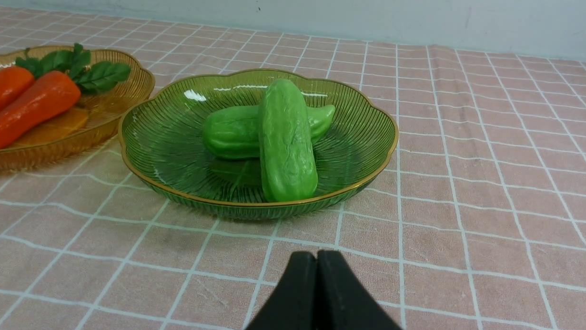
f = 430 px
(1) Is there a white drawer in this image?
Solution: Nope
(2) Range to the green plate at (x=145, y=135)? Answer in a sentence.
Solution: The distance from the camera to the green plate at (x=145, y=135) comes out to 0.414 meters.
(3) I'm wondering how far the spot at pixel (x=413, y=10) is from the spot at pixel (x=299, y=66). Answer in a sentence.
Solution: Going straight from the spot at pixel (x=299, y=66) to the spot at pixel (x=413, y=10) covers 0.227 meters.
(4) Please give distance of the spot at pixel (x=340, y=164) from the spot at pixel (x=550, y=144). Answer in a sentence.
Solution: Going straight from the spot at pixel (x=340, y=164) to the spot at pixel (x=550, y=144) covers 0.238 meters.
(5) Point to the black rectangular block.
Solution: I don't see any black rectangular block in this image.
